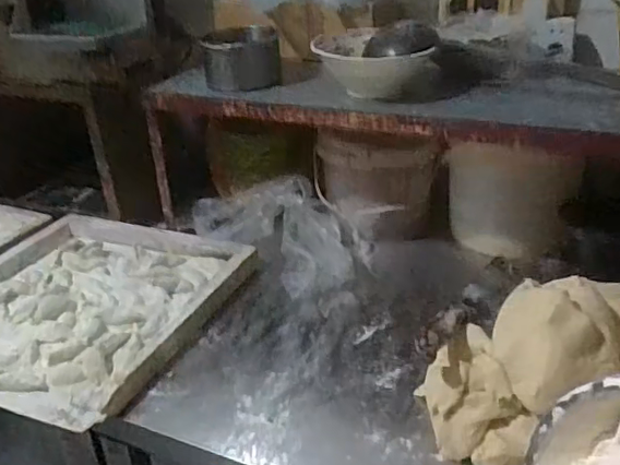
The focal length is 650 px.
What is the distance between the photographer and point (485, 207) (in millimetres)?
1199

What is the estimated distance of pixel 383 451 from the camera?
0.800 meters

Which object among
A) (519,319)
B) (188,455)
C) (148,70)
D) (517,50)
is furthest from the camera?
(148,70)

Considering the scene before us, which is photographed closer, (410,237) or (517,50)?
(517,50)

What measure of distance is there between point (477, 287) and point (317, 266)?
32.2 cm

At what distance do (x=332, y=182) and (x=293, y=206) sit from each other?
0.103 m

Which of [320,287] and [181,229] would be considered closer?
[320,287]

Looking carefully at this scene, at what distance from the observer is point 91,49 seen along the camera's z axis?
1.169 metres

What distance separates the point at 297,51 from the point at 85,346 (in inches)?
25.24

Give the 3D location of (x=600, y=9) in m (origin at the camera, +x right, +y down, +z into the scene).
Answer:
(0.517, -0.397, 1.156)

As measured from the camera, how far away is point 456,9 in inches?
47.10

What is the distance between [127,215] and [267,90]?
0.419 m

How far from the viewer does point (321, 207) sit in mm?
1228

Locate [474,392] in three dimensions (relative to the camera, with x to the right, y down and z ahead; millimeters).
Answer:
(190, 185, 753)

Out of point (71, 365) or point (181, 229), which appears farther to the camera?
point (181, 229)

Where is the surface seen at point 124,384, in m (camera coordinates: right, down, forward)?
(-0.261, 0.214, 0.915)

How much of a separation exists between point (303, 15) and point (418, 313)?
57.4 cm

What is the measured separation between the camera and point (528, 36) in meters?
1.116

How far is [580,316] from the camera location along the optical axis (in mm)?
725

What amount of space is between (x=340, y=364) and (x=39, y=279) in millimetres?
605

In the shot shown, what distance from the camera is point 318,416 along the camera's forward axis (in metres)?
0.854

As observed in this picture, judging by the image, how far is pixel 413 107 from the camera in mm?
1051

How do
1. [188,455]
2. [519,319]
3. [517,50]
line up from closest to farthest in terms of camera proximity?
[519,319]
[188,455]
[517,50]
